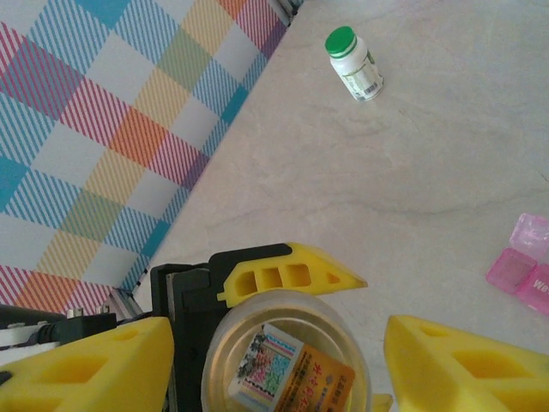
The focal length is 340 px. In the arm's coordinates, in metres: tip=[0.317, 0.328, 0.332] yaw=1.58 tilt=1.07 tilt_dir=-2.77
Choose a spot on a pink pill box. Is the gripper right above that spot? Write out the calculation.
Pink pill box: pixel (517, 272)
Spot straight below the gripper: (278, 334)
Error right in the picture ~ 0.077 m
Error up in the picture ~ 0.078 m
Picture right, in the arm's axes = (cos(yaw), sin(yaw)) = (cos(1.58), sin(1.58)) = (-0.009, 1.000)
Picture up, in the arm's axes = (-sin(yaw), cos(yaw)) = (-1.000, -0.009)
Move = error right * picture right + error up * picture up = 0.077 * (-0.009, 1.000) + 0.078 * (-1.000, -0.009) = (-0.079, 0.076) m
Target = tip + move = (0.317, 0.328) + (-0.079, 0.076) = (0.238, 0.404) m
Distance to move = sqrt((-0.079)**2 + 0.076**2) = 0.110 m
Lined up (within 0.02 m)? 0.110 >= 0.02, so no
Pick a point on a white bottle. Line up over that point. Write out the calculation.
White bottle: pixel (352, 59)
Spot straight below the gripper: (278, 334)
Error right in the picture ~ -0.018 m (measured parallel to the ground, though from here the point appears right of the landing spot)
Error up in the picture ~ 0.364 m
Picture right, in the arm's axes = (cos(yaw), sin(yaw)) = (cos(1.58), sin(1.58)) = (-0.009, 1.000)
Picture up, in the arm's axes = (-sin(yaw), cos(yaw)) = (-1.000, -0.009)
Move = error right * picture right + error up * picture up = -0.018 * (-0.009, 1.000) + 0.364 * (-1.000, -0.009) = (-0.364, -0.021) m
Target = tip + move = (0.317, 0.328) + (-0.364, -0.021) = (-0.047, 0.307) m
Distance to move = sqrt((-0.364)**2 + (-0.021)**2) = 0.365 m
Lined up to begin with (within 0.02 m)? 0.365 >= 0.02, so no
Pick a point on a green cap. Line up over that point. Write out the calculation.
Green cap: pixel (340, 43)
Spot straight below the gripper: (278, 334)
Error right in the picture ~ -0.025 m (measured parallel to the ground, though from here the point appears right of the landing spot)
Error up in the picture ~ 0.378 m
Picture right, in the arm's axes = (cos(yaw), sin(yaw)) = (cos(1.58), sin(1.58)) = (-0.009, 1.000)
Picture up, in the arm's axes = (-sin(yaw), cos(yaw)) = (-1.000, -0.009)
Move = error right * picture right + error up * picture up = -0.025 * (-0.009, 1.000) + 0.378 * (-1.000, -0.009) = (-0.378, -0.028) m
Target = tip + move = (0.317, 0.328) + (-0.378, -0.028) = (-0.061, 0.300) m
Distance to move = sqrt((-0.378)**2 + (-0.028)**2) = 0.379 m
Lined up to begin with (within 0.02 m)? 0.379 >= 0.02, so no
